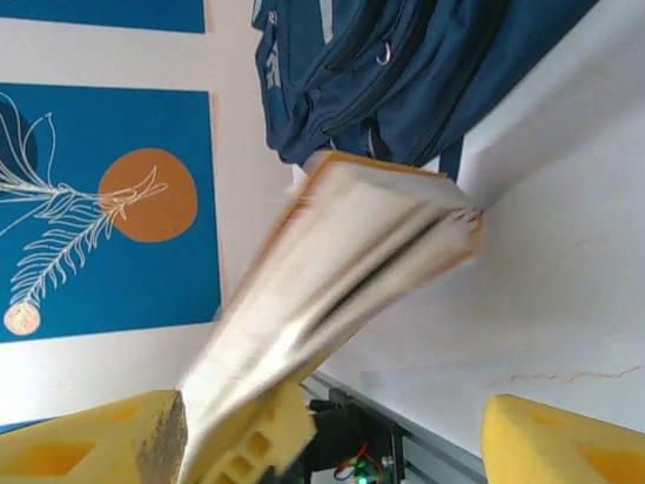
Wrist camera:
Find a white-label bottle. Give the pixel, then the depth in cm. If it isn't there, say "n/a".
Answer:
n/a
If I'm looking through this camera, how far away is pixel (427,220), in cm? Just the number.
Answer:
11.9
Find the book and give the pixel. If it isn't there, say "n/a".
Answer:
(342,261)
